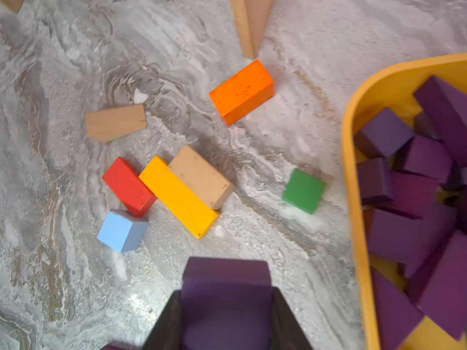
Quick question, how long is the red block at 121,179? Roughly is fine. My estimate is 63 mm.
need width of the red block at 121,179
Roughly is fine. It's about 30 mm across.
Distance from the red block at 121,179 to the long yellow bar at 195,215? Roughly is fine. Straight line: 92 mm.
